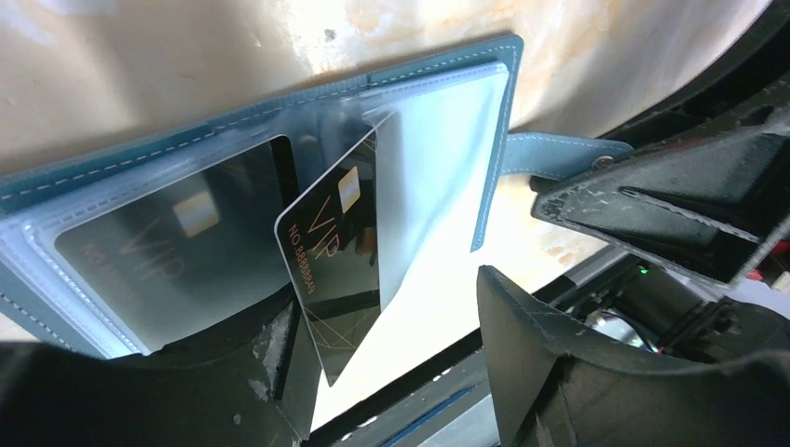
Put a dot at the midpoint of the black credit card at (324,227) and the dark card at (176,258): is the black credit card at (324,227) to the dot's left or right?
=> Right
The arm sets a ruler down so it separates the black credit card at (324,227) from the dark card at (176,258). Which side of the ruler is the dark card at (176,258) on in the image, right or left?
=> Left
